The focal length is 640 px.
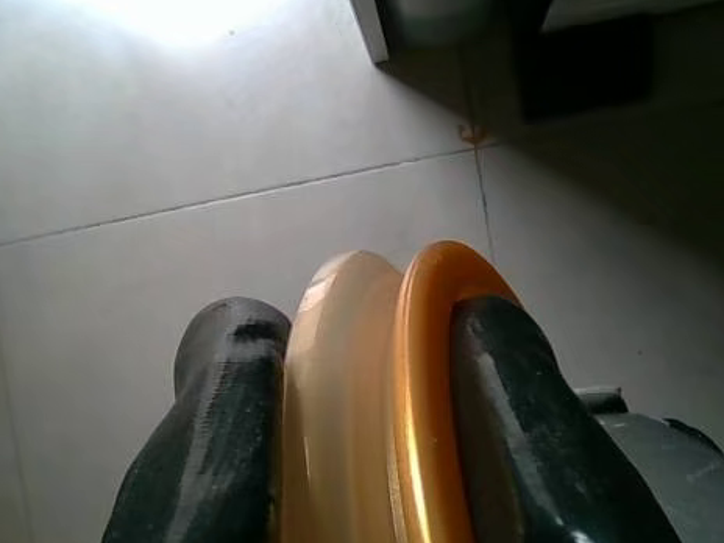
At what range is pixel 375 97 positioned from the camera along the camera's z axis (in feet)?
2.24

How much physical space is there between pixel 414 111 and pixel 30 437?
61.0 cm

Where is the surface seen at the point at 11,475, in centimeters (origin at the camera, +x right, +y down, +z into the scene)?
(-44.7, 26.0, 76.3)

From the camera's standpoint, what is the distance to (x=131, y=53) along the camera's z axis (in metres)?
0.72

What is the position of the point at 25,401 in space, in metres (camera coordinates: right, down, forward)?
(-0.424, 0.164, 0.760)

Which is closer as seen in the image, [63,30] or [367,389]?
[367,389]

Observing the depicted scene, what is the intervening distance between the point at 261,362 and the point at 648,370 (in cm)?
66.5

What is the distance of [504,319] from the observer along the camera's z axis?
82mm

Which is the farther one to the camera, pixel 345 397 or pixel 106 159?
pixel 106 159

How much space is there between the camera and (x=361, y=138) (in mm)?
684

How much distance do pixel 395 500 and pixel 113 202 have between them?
73.3 cm

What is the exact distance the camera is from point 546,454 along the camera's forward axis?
0.200ft

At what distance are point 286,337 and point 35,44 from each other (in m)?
0.81

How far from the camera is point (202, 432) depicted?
6.3 centimetres

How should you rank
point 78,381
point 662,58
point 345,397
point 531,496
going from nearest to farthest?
point 531,496 < point 345,397 < point 662,58 < point 78,381

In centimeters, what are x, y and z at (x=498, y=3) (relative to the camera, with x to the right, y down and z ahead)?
(12.6, -24.8, 60.5)

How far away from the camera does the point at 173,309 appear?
0.72 meters

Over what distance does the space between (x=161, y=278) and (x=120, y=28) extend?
29.4 cm

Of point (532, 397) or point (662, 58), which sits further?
point (662, 58)

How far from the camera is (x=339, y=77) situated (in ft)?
2.26

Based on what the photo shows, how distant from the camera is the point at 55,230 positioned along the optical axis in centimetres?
74.7

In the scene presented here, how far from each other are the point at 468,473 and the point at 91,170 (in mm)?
757

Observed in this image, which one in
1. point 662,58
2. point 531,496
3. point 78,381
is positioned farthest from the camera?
point 78,381
